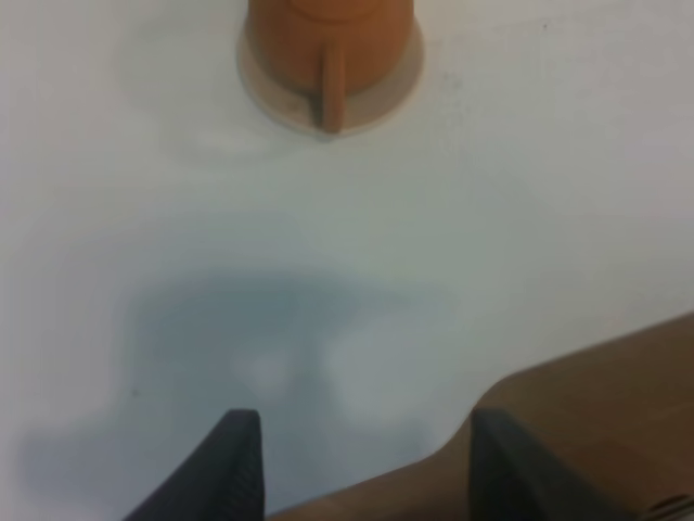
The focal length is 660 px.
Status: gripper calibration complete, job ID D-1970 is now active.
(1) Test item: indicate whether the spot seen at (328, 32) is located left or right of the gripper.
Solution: left
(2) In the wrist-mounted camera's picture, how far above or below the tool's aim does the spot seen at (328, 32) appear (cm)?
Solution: 5.4 centimeters up
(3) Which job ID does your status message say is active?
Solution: The active job ID is D-1970.
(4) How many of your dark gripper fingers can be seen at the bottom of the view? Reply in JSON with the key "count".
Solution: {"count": 2}
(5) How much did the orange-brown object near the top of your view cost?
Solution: I can't tell what it cost from the photo.
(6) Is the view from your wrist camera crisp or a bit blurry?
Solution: The view is a bit blurry, with soft edges on the objects.
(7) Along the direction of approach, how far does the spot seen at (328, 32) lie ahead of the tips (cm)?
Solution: 23.4 centimeters
